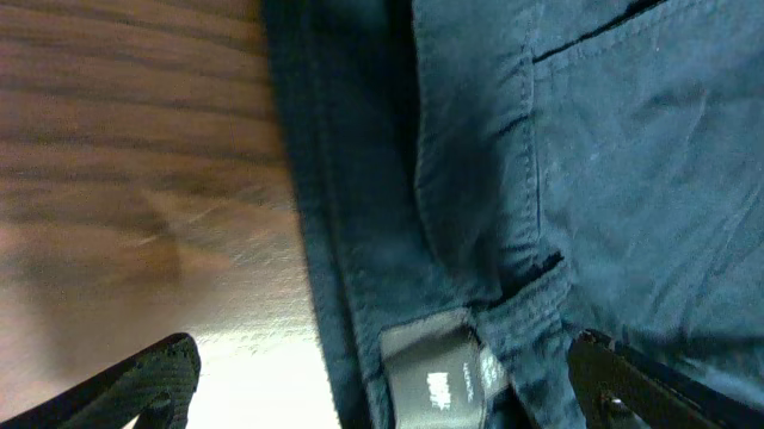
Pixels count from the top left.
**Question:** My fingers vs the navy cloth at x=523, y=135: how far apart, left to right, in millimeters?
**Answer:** 54mm to the right

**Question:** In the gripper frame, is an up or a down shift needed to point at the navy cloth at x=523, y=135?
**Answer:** up

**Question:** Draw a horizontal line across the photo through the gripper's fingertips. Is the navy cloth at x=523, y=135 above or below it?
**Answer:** above

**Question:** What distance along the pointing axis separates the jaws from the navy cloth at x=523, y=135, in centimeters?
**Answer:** 7.7cm

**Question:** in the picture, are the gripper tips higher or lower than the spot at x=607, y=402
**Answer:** higher

